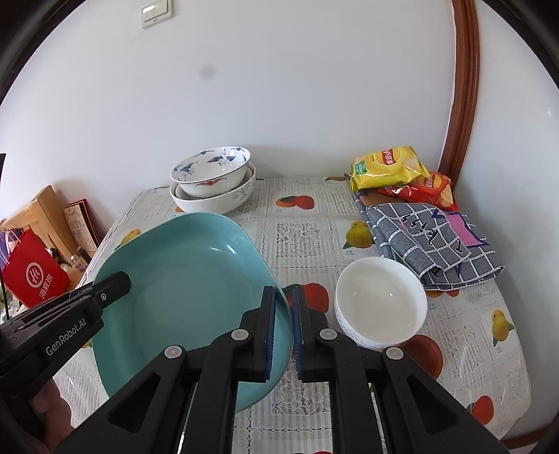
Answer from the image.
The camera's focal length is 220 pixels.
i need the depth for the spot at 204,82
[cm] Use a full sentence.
Relative to the camera, the spot at 204,82 sits at a depth of 39.0 cm.
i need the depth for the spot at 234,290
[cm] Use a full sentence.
Relative to the camera, the spot at 234,290 sits at a depth of 14.3 cm.
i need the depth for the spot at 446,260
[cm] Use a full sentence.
Relative to the camera, the spot at 446,260 sits at a depth of 29.5 cm.
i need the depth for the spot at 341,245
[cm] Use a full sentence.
Relative to the camera, the spot at 341,245 sits at a depth of 37.2 cm.
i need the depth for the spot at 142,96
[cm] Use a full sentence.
Relative to the camera, the spot at 142,96 sits at a depth of 38.3 cm.
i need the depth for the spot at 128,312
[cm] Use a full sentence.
Relative to the camera, the spot at 128,312 sits at a depth of 13.4 cm.
